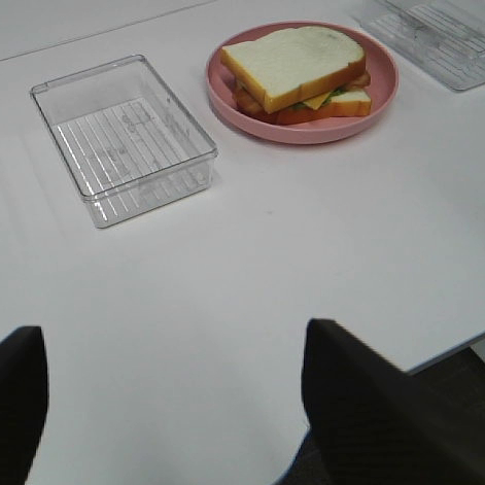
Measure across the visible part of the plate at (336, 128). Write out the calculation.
Actual size ~ 20.4 cm
Opposite edges: (207, 82), (397, 82)
Size in pixels = 397 - 207 = 190 px
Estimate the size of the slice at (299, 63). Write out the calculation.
Actual size ~ 13.2 cm
Opposite edges: (241, 81), (360, 45)
Size in pixels = sqrt((360 - 241)**2 + (81 - 45)**2) = 124 px
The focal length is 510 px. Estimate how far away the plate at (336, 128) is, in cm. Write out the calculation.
Distance from the camera = focal length * actual size / size in pixels = 510 * 20.4 / 190 = 54.8 cm
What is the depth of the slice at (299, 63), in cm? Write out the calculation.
Distance from the camera = focal length * actual size / size in pixels = 510 * 13.2 / 124 = 54.3 cm
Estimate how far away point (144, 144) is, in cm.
55.1
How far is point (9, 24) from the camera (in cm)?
74.0
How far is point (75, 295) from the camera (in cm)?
42.9
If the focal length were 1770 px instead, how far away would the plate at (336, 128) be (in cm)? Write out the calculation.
Distance from the camera = focal length * actual size / size in pixels = 1770 * 20.4 / 190 = 190.0 cm
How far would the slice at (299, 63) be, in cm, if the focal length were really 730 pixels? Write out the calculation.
Distance from the camera = focal length * actual size / size in pixels = 730 * 13.2 / 124 = 77.7 cm
